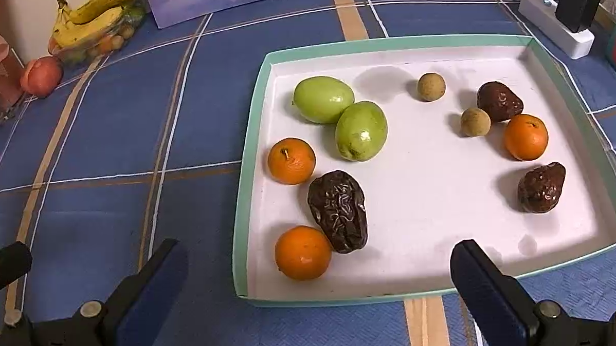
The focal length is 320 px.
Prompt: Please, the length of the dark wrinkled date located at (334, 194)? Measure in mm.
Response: 53

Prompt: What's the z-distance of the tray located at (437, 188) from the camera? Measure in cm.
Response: 22.3

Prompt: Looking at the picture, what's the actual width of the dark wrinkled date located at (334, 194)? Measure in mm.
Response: 33

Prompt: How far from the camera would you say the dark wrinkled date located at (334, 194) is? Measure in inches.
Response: 7.9

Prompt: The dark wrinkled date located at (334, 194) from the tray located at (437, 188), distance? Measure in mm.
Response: 82

